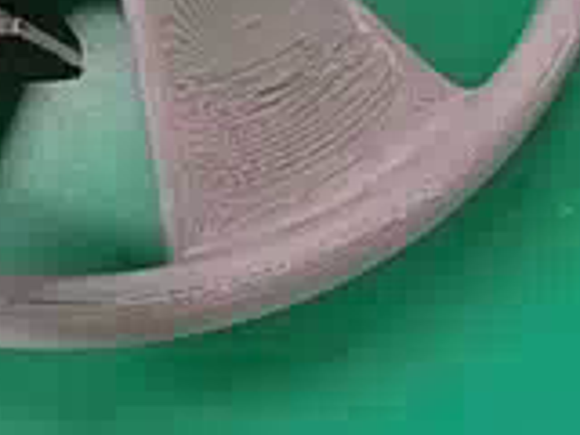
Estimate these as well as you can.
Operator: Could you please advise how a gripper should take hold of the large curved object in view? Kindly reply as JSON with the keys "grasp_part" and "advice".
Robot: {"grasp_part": "outer rim", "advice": "Please close the jaws across the rim, away from where the broad spoke joins it, and grip gently but firmly."}
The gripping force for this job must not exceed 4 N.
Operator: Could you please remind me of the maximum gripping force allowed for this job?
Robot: The maximum gripping force allowed is 4 N.
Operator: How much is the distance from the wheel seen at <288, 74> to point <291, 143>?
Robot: They're about 0.018 metres apart.
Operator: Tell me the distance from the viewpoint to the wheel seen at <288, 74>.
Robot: Somewhere near 0.213 metres.
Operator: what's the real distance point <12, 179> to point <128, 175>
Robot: Just about 0.031 metres.
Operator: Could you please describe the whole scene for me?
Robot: The photo is a blurry close-up of part of a pinkish-grey, wheel-like object with a curved rim and a broad, ridged spoke. Behind it is a plain green background, and a dark shape is partly visible at the upper left.
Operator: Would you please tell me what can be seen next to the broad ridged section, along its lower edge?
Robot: The curved, smoother rim is next to the ridged section, along its lower edge.
